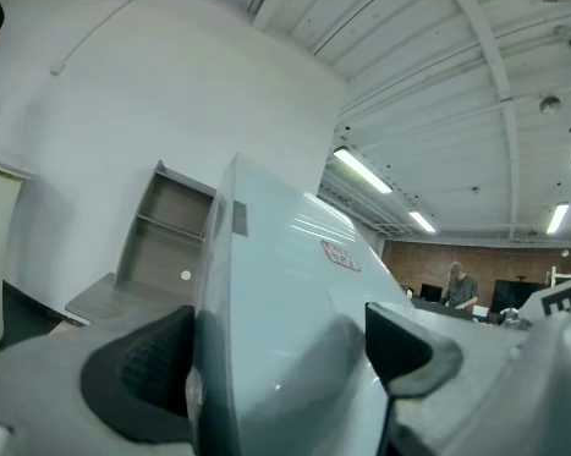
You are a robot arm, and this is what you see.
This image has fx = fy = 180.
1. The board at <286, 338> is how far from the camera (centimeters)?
About 7.6 centimeters.
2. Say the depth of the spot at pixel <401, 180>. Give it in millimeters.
About 2894 millimeters.
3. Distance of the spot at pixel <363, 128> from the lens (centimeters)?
About 211.5 centimeters.
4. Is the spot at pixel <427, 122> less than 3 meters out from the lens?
Yep.
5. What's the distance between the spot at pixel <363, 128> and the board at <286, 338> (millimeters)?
About 2644 millimeters.
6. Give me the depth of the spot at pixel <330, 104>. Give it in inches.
About 54.9 inches.
